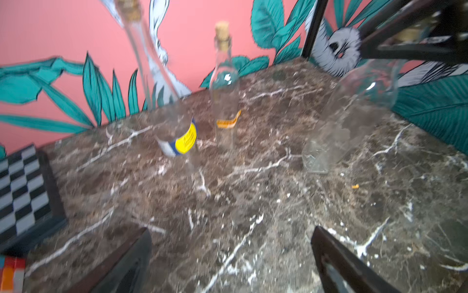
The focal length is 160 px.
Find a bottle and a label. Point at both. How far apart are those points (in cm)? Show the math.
Bottle: at (225, 76), depth ≈ 30.5 cm
Label: at (176, 148), depth ≈ 31.8 cm
Gap across the image ≈ 15.6 cm
Depth gap = 31.8 - 30.5 = 1.3 cm
Distance = √(gap across the image² + depth gap²) = √(15.6² + 1.3²) = 15.7 cm
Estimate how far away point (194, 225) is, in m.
0.34
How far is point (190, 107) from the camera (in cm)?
56.2
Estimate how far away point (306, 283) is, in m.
0.28
